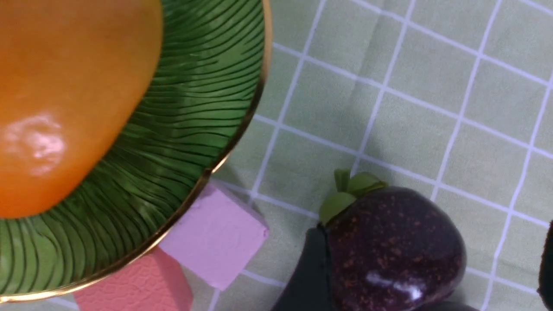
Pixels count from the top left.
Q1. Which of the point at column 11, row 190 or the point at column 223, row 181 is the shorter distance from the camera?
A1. the point at column 11, row 190

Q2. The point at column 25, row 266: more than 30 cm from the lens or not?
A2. no

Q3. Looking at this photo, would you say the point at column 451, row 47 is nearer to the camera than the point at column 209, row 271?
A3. no

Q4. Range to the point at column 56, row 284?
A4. 15.6 cm

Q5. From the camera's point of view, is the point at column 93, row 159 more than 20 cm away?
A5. no

